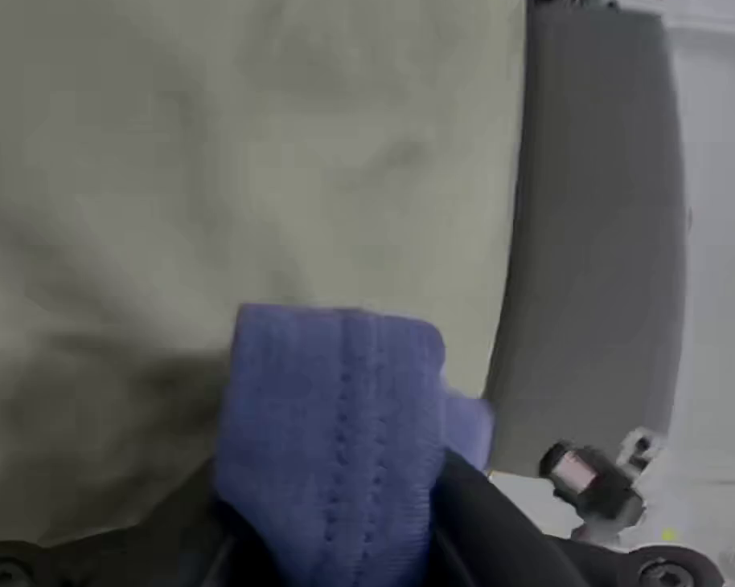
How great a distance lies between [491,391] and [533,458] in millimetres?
205

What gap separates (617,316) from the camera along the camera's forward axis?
1083 mm

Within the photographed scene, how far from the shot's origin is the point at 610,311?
1091 mm

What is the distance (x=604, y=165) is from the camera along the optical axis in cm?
114.6

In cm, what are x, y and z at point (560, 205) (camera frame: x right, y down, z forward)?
(52.7, -21.9, 116.3)

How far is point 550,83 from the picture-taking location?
122.7 centimetres

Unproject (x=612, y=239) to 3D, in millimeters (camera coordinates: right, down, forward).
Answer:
(655, -117, 1114)

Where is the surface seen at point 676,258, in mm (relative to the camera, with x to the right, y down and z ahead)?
(831, -53, 1061)

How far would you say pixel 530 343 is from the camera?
1129 millimetres

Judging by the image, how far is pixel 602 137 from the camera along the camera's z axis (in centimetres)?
116.1

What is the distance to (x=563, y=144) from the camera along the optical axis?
1.19 metres

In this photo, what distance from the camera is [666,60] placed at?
114.7 centimetres

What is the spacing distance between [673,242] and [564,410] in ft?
1.75

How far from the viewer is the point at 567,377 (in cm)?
109.1
